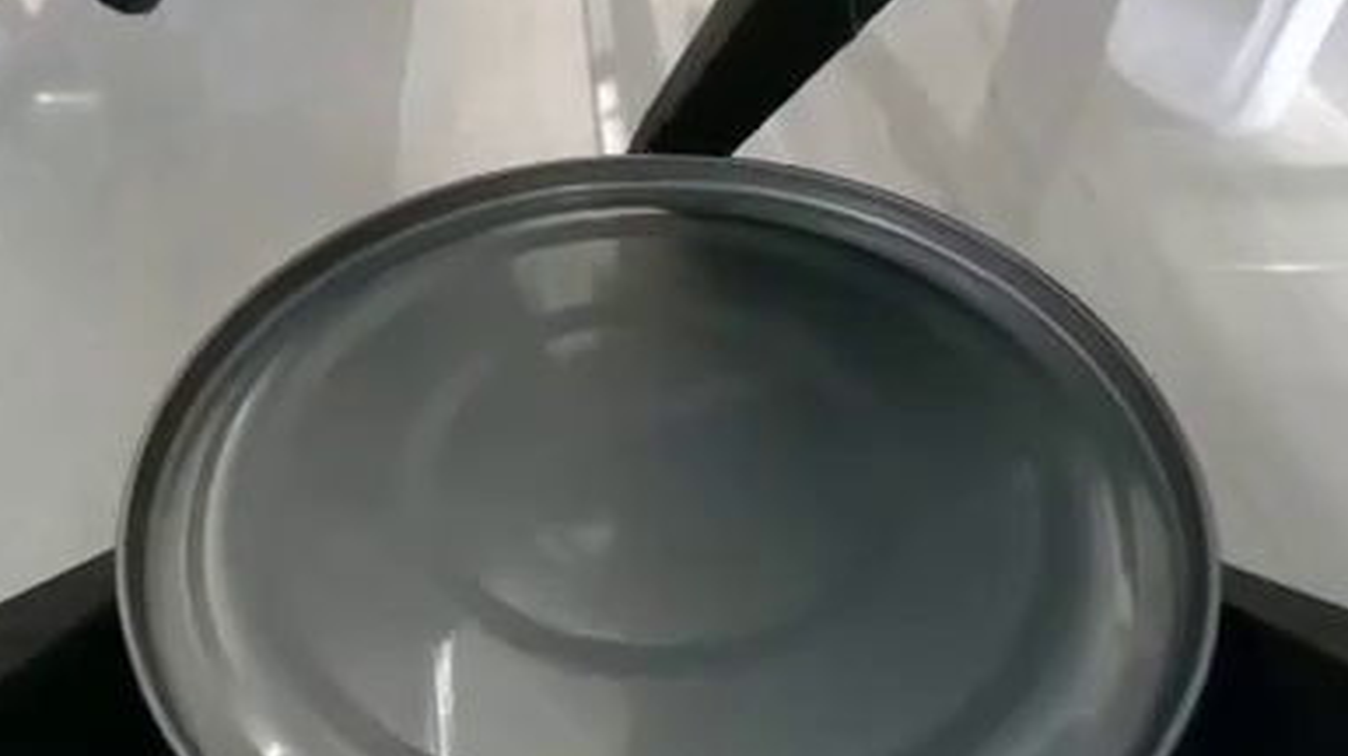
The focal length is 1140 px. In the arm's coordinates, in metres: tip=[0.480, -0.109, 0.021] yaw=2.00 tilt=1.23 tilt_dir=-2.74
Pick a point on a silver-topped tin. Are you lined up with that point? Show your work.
Silver-topped tin: pixel (666, 558)
Spot straight below the gripper: (650, 573)
Error right in the picture ≈ -0.002 m
Error up in the picture ≈ -0.014 m
Picture right, in the arm's axes = (cos(yaw), sin(yaw)) = (cos(2.00), sin(2.00)) = (-0.416, 0.909)
Picture up, in the arm's axes = (-sin(yaw), cos(yaw)) = (-0.909, -0.416)
Move = error right × picture right + error up × picture up = -0.002 × (-0.416, 0.909) + (-0.014) × (-0.909, -0.416) = (0.014, 0.004) m
Target = tip + move = (0.480, -0.109) + (0.014, 0.004) = (0.494, -0.105) m
Length of the move = √(0.014² + 0.004²) = 0.015 m
Lined up (within 0.02 m)? 0.015 < 0.02, so yes
